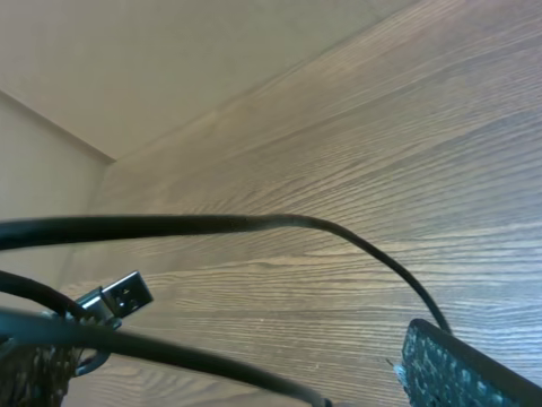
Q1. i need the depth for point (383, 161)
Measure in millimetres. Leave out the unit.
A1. 464

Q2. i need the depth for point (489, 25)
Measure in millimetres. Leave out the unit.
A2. 457

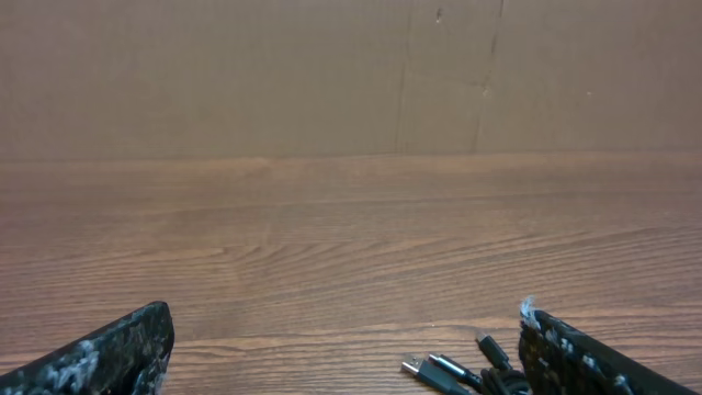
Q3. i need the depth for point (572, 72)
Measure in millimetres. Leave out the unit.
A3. 608

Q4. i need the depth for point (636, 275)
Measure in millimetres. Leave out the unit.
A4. 370

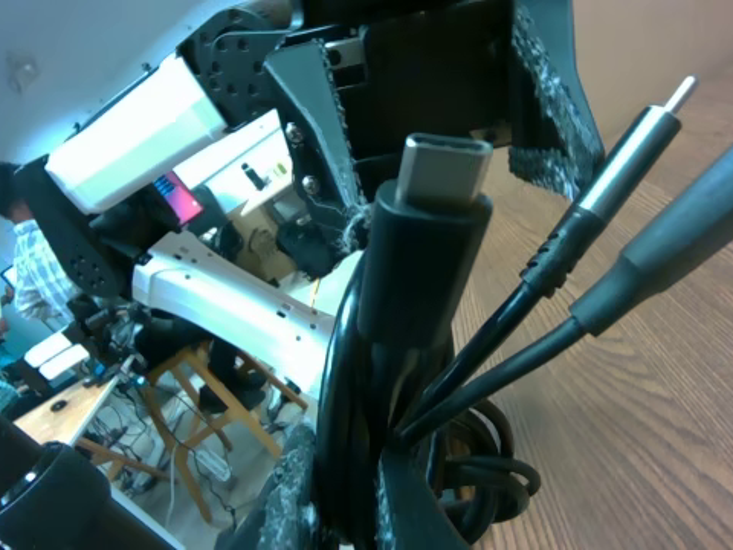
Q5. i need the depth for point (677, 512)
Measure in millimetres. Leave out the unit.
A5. 347

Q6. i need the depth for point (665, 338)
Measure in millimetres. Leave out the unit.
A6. 471

